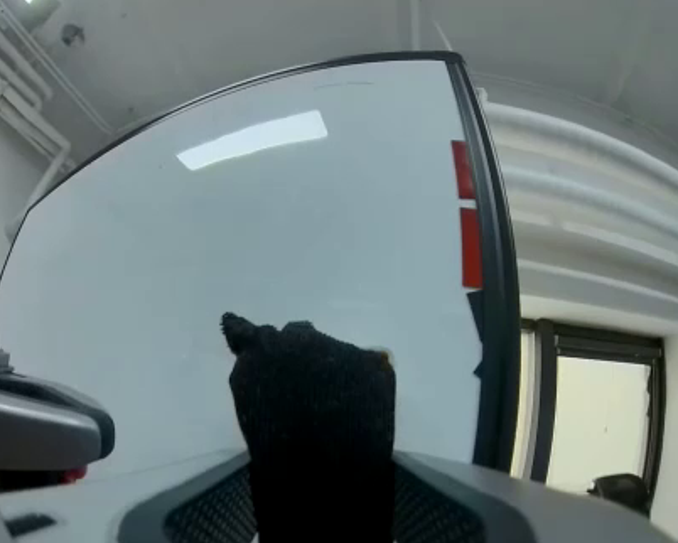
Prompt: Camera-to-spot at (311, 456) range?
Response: 7.2 centimetres

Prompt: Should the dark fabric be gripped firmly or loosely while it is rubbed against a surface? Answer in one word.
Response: Firmly

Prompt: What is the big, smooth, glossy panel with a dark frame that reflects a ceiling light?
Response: A whiteboard

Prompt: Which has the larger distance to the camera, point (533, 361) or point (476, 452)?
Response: point (533, 361)

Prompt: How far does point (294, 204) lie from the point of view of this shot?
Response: 20.3 centimetres

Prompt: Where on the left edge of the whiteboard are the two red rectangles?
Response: The two red rectangles are along the right edge of the whiteboard, not the left.

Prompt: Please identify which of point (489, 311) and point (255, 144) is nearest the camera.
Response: point (489, 311)

